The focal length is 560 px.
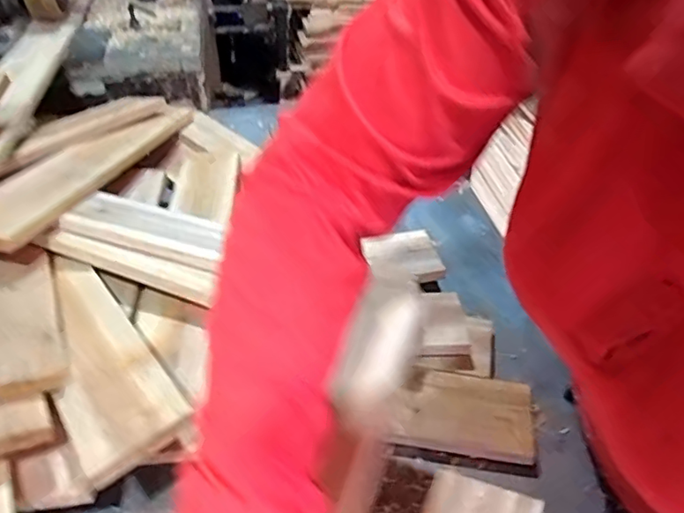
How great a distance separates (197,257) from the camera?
568mm

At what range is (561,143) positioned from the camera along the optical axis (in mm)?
240

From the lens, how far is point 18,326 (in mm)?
484

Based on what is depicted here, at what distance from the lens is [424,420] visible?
0.519 metres

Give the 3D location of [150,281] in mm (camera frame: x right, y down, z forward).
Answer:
(-192, 25, 559)

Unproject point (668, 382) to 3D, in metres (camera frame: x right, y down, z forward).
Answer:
(0.126, 0.049, 0.217)

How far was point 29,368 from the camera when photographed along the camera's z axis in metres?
0.441

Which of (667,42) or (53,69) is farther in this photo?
(53,69)

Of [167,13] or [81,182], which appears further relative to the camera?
[167,13]

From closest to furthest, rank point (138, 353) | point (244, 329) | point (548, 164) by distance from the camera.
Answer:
point (548, 164) → point (244, 329) → point (138, 353)

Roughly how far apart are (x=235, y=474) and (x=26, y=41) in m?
0.961

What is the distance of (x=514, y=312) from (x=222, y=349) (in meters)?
0.445

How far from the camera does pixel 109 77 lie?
3.204 feet

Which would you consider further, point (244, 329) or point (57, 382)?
point (57, 382)

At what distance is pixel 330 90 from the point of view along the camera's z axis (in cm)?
29.1

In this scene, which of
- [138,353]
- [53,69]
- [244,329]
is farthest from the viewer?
[53,69]

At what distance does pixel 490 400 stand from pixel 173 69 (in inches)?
30.15

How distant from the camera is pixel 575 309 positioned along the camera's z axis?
0.812 feet

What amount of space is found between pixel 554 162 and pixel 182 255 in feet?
1.368

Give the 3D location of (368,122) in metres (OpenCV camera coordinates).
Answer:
(0.013, -0.067, 0.279)

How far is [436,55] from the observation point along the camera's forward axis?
0.820 feet

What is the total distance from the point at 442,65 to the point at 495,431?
36.8cm

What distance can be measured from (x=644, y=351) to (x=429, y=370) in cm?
33.9
